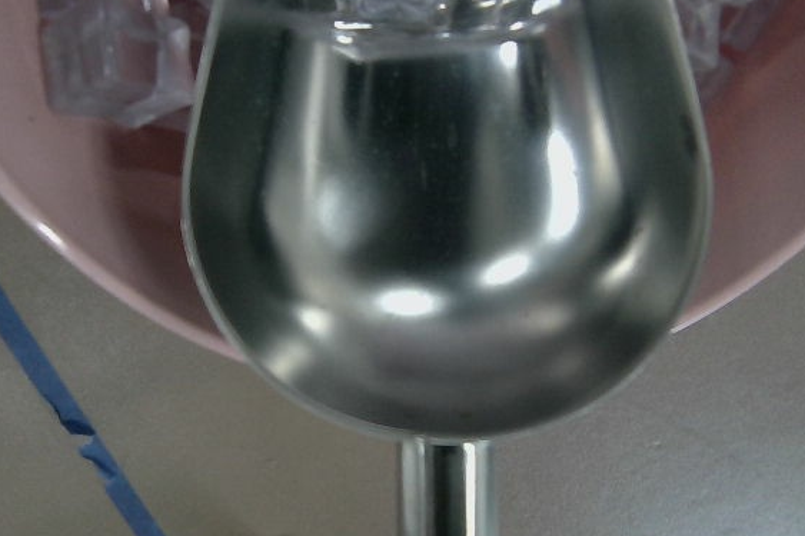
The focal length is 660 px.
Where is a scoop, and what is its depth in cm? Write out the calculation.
Location: (445, 230)
Opposite edges: (189, 254), (703, 250)
Span in the image = √((703 - 189)² + (254 - 250)²) = 514 px
Physical span ≈ 10.5 cm
Distance = focal length × physical span / span in the image = 660 × 10.5 / 514 = 13.5 cm
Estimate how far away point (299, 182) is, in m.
0.14
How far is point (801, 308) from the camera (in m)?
0.25
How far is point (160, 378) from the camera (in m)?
0.24
